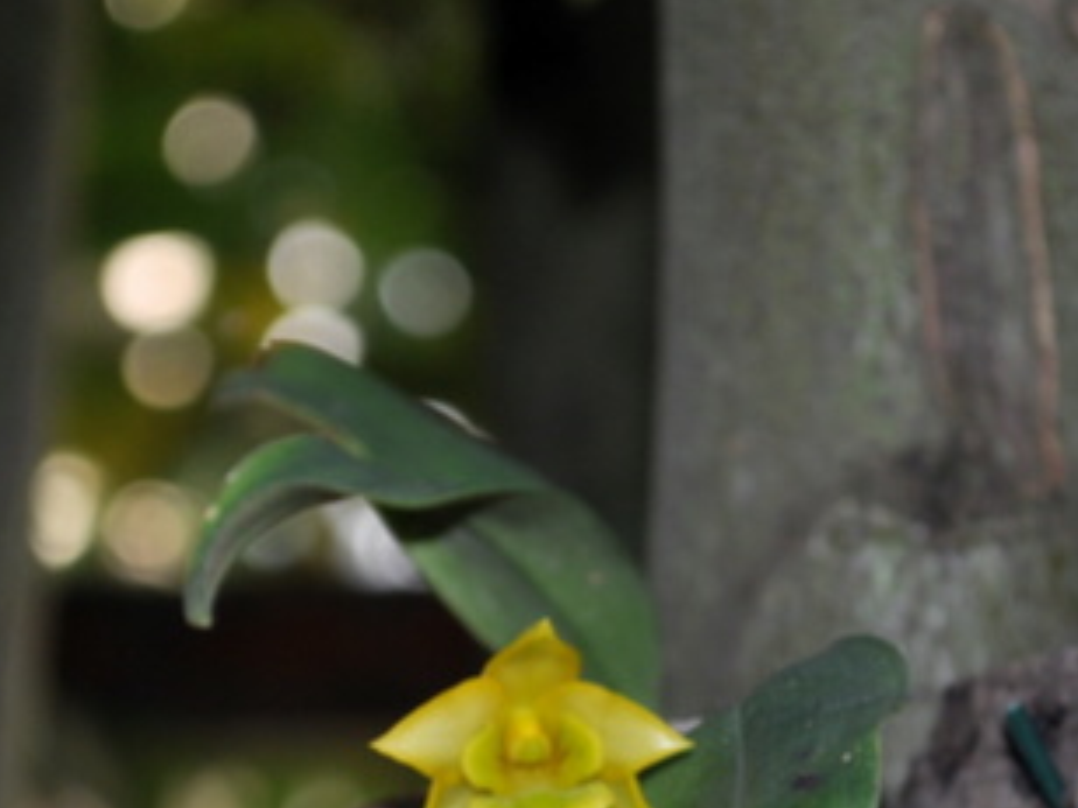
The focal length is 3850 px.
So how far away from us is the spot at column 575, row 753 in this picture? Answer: 24.2 inches.
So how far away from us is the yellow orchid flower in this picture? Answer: 24.1 inches.
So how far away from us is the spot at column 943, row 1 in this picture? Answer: 27.7 inches.
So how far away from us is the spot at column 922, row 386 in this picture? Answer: 27.3 inches.
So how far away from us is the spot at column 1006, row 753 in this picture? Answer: 25.3 inches.
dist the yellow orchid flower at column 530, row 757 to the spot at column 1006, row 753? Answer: 3.3 inches.
